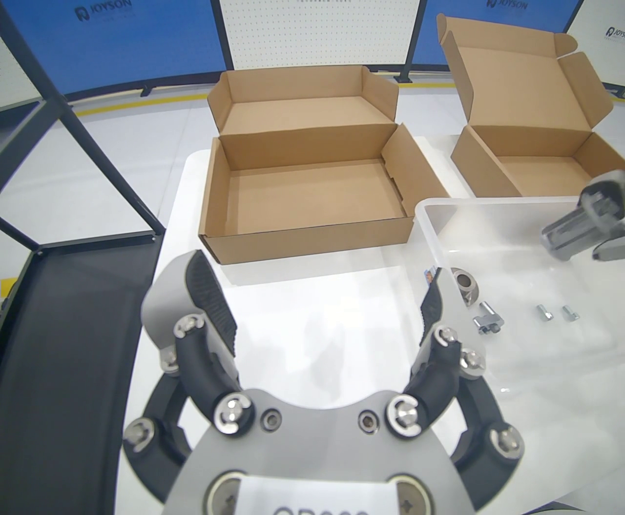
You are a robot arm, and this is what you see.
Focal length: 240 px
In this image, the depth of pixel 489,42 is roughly 43.4 centimeters.
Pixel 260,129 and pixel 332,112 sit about 16.1 centimeters from each other.
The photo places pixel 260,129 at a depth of 39.1 centimeters.
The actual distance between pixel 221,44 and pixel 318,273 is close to 191.4 centimeters.
